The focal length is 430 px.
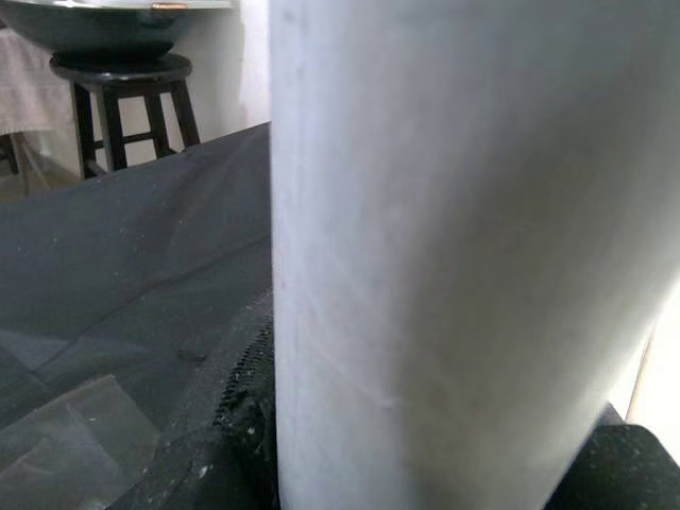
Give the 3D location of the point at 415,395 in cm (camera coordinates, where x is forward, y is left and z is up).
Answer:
(5.5, -1.0, -1.8)

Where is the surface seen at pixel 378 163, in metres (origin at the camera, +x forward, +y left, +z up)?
(0.044, -0.004, 0.009)

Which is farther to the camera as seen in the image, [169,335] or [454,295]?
[169,335]

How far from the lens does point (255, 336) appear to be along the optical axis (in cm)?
6.9

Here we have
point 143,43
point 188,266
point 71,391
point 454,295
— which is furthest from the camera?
point 143,43

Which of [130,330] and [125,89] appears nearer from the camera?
[130,330]

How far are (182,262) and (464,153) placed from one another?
308 mm

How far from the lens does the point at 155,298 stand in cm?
29.0

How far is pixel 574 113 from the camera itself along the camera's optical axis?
40 millimetres

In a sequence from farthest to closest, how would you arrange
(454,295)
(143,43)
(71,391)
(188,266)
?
(143,43) > (188,266) > (71,391) > (454,295)

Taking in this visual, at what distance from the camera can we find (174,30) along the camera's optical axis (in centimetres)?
83.7

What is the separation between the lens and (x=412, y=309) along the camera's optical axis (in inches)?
1.94

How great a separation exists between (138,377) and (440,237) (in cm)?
24.1

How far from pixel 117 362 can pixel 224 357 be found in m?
0.216

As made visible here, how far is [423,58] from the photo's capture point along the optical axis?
39 millimetres

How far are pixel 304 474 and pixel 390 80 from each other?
0.053m

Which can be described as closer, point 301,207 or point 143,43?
point 301,207

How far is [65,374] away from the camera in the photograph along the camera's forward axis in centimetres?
23.6

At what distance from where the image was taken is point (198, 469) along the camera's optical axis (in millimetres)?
56

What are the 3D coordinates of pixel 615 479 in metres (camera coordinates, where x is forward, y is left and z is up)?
(0.061, -0.039, -0.032)

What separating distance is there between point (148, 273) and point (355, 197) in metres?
0.297

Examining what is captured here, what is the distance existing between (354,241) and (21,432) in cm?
23.8

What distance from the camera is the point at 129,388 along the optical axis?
234 mm
